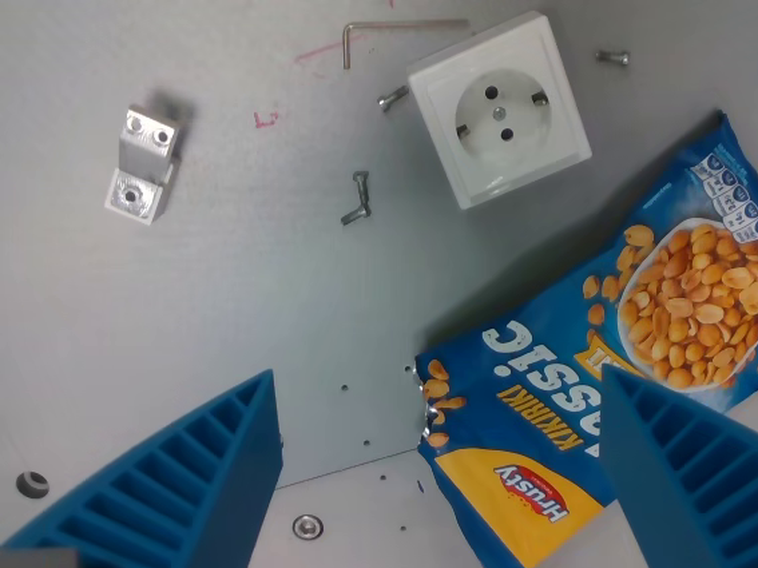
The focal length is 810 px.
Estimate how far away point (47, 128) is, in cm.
31.6
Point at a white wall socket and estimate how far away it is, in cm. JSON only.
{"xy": [495, 96], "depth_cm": 30.0}
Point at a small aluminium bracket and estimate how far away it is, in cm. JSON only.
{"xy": [143, 177], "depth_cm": 31.2}
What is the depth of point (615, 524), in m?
0.399
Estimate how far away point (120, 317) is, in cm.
35.0
